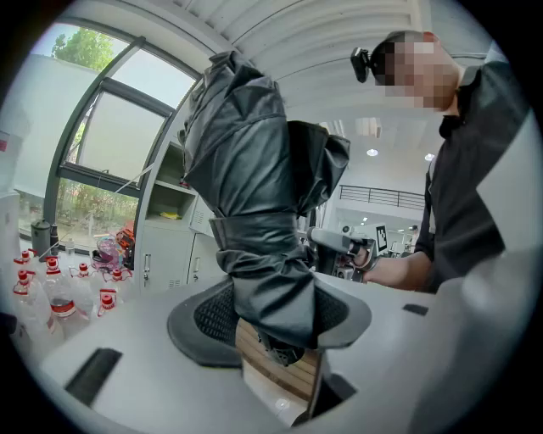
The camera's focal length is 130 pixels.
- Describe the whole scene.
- A bundled black item stands upright in the middle of a bright indoor room, seen through a wide, curved lens. A person in dark clothing is on the right with a device on their head. Clear bottles with red caps are on the left, near large windows and pale cabinets.
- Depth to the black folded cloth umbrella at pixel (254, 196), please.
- Approximately 3.5in
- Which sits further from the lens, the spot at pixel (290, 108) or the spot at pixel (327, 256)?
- The spot at pixel (290, 108)
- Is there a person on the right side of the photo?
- Yes, a person is standing on the right.
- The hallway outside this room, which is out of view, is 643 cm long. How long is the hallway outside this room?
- The hallway is 643 cm long.
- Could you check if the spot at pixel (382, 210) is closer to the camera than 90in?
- No
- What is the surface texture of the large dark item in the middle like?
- Wrinkled and creased
